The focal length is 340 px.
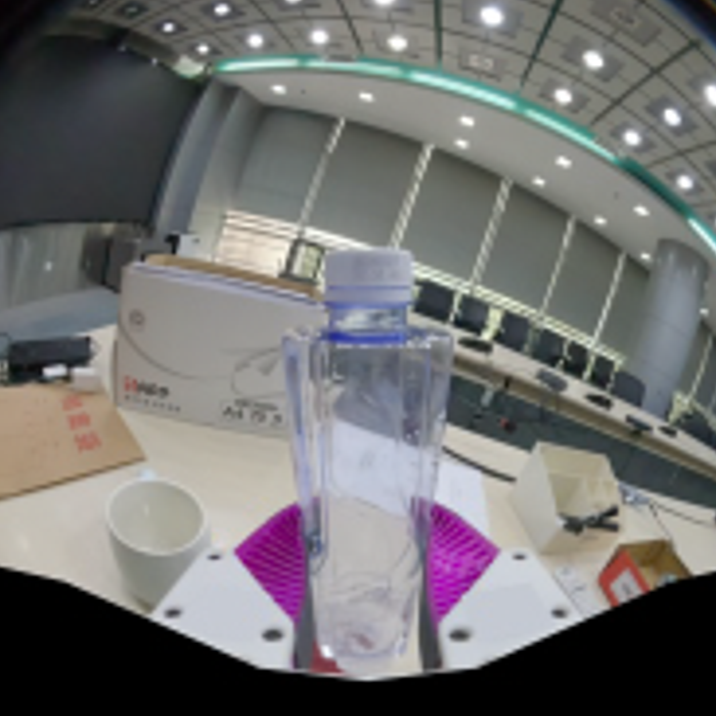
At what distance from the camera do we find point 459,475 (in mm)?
590

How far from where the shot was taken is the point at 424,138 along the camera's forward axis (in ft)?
13.948

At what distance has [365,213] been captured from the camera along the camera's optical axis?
4.853m

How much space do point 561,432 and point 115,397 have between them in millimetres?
3794

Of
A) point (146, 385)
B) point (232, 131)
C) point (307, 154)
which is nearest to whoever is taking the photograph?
point (146, 385)

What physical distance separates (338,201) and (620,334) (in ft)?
18.594

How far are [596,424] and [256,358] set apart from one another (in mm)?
1983

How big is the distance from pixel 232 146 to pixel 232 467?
5094 mm

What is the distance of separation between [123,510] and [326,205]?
17.151 ft

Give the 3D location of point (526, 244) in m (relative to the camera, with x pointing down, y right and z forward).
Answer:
(-1.868, 2.705, 4.852)

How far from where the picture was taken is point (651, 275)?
3342mm

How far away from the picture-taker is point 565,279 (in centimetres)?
495.3

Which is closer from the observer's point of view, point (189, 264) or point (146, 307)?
point (146, 307)

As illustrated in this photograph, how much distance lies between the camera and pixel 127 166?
2.783m

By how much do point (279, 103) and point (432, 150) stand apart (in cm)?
252.2

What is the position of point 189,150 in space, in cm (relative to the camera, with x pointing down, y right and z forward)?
(-275.7, -224.4, 347.2)

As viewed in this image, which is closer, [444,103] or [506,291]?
[444,103]

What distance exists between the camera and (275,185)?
4714mm

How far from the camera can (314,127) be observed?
4.424 metres

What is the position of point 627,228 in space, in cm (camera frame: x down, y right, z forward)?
(-201.1, 403.7, 362.2)

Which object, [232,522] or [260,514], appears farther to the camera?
[260,514]

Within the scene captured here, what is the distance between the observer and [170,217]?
3.778 meters

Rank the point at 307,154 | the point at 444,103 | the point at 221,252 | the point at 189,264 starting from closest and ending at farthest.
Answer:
the point at 189,264 → the point at 444,103 → the point at 307,154 → the point at 221,252
